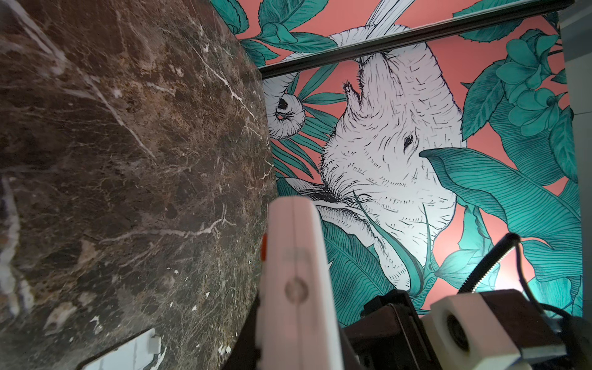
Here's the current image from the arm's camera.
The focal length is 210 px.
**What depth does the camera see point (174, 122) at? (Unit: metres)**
roughly 0.255m

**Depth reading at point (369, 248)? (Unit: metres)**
roughly 0.763m

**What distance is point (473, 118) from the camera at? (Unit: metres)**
roughly 0.678m

